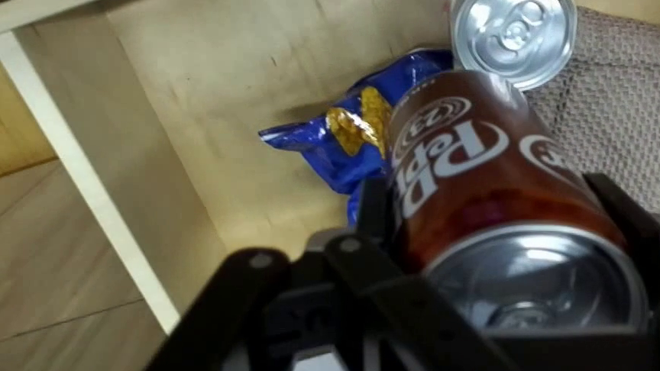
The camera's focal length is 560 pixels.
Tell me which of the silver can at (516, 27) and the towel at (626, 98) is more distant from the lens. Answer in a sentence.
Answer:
Between the towel at (626, 98) and the silver can at (516, 27), the one that lies farther from the camera is the towel.
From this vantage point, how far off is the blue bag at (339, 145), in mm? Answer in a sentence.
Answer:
The blue bag at (339, 145) has a depth from the camera of 320 mm.
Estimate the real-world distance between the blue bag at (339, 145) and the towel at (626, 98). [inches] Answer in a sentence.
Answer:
distance from the blue bag at (339, 145) to the towel at (626, 98) is roughly 6.5 in
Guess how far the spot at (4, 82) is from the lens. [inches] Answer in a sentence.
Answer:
The estimated depth of the spot at (4, 82) from the camera is 45.0 in.
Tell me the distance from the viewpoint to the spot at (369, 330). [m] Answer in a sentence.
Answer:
The estimated depth of the spot at (369, 330) from the camera is 0.103 m.
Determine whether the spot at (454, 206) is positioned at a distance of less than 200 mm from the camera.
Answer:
yes
